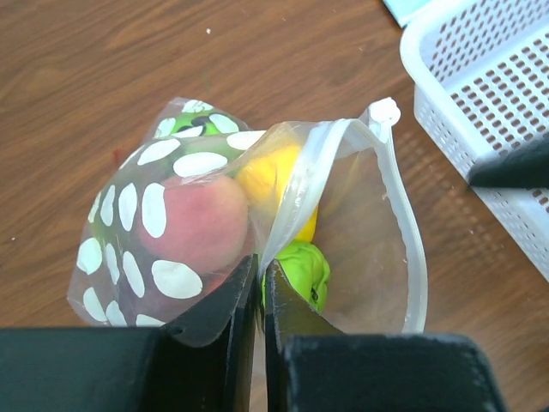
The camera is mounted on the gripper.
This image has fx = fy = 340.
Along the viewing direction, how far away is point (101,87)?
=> It's roughly 37.7cm from the lens.
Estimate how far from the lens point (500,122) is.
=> 33.5cm from the camera.
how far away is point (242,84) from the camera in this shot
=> 36.7cm from the camera.
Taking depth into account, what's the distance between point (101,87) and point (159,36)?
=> That's roughly 8.8cm.
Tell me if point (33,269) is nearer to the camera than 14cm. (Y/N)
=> N
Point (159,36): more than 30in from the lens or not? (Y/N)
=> N
